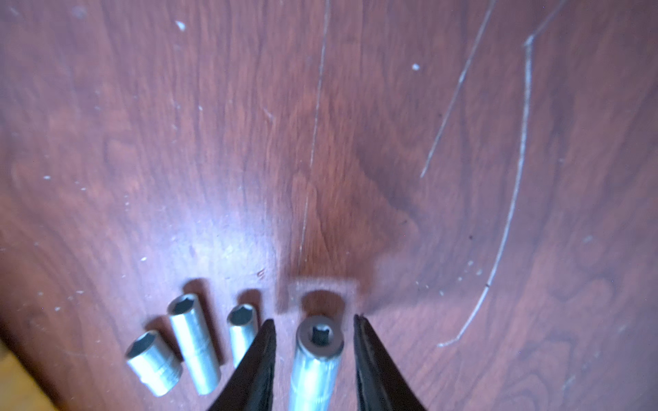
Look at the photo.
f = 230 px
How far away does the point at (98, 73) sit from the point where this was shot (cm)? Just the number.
6.9

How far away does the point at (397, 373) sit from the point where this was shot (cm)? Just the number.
6.6

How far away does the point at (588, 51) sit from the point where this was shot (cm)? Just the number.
6.2

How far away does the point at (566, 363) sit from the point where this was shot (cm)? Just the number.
10.8

